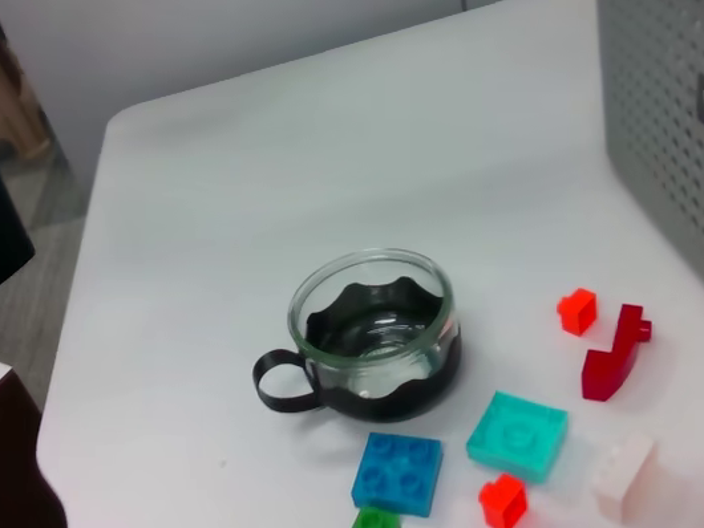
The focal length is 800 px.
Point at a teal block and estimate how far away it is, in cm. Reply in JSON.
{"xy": [518, 435], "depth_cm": 33.3}
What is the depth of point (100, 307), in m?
0.491
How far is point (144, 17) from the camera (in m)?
0.715
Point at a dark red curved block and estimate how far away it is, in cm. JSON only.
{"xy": [607, 370], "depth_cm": 34.3}
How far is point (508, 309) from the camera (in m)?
0.405
